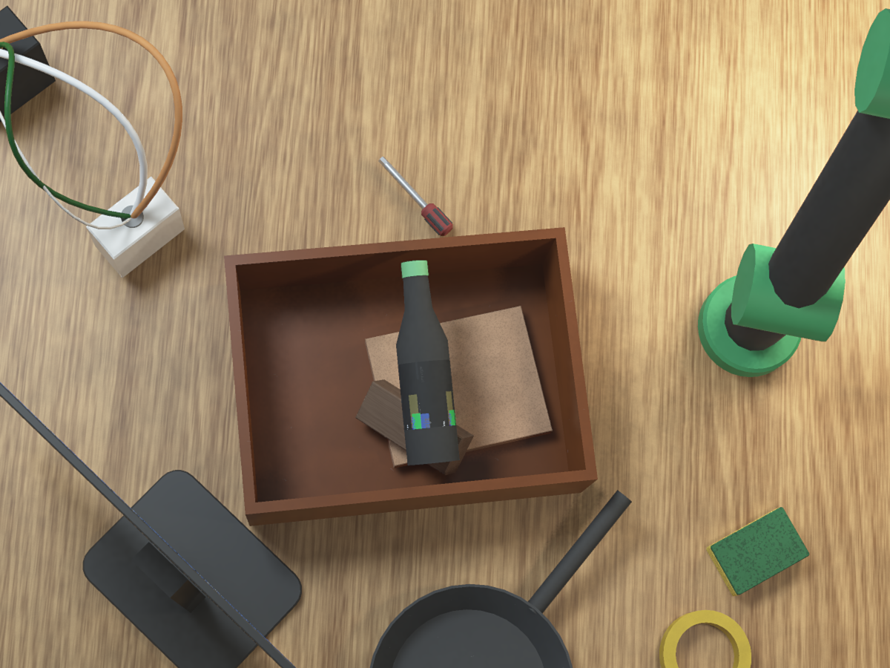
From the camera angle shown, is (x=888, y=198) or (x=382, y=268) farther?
(x=382, y=268)

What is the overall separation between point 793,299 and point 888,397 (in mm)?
304

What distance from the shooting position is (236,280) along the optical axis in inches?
73.05

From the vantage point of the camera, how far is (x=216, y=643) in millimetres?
1855

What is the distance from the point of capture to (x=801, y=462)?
1.969 metres

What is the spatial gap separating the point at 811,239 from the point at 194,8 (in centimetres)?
85.2

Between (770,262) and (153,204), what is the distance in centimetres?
71.7

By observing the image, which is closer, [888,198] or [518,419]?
[888,198]

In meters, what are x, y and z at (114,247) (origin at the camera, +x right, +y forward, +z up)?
(-0.387, 1.872, 0.101)

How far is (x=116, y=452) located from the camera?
1.906 m

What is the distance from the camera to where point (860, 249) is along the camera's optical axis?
6.685 ft

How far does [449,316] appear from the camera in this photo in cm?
197.2

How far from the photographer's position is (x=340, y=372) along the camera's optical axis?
6.384 feet

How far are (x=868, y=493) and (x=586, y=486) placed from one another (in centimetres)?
36.6

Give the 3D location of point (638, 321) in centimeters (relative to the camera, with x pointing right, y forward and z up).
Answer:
(24.2, 199.3, 1.6)

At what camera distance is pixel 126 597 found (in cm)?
185.9
